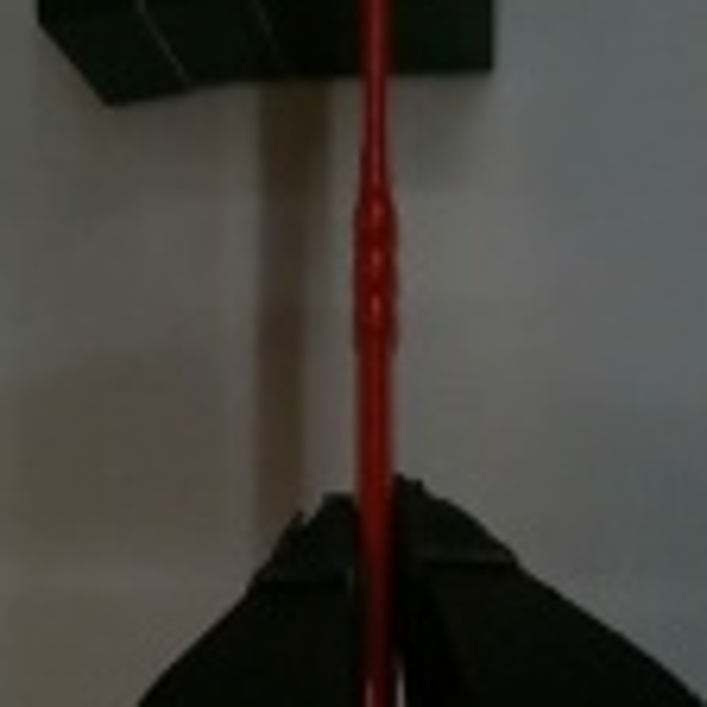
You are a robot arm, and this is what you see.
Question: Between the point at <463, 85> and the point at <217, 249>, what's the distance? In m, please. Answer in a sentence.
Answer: As the crow flies, the point at <463, 85> to the point at <217, 249> is 0.056m.

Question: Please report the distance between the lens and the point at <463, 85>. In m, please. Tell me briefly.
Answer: The depth at the point at <463, 85> is 0.203m.

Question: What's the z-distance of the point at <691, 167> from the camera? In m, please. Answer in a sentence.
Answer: Seen from the camera, the point at <691, 167> lies at a depth of 0.196m.

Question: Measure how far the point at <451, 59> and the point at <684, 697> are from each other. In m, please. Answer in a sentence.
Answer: The distance from the point at <451, 59> to the point at <684, 697> is 0.130m.

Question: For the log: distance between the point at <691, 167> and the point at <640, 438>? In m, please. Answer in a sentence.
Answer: A string stretched from the point at <691, 167> to the point at <640, 438> would measure 0.041m.

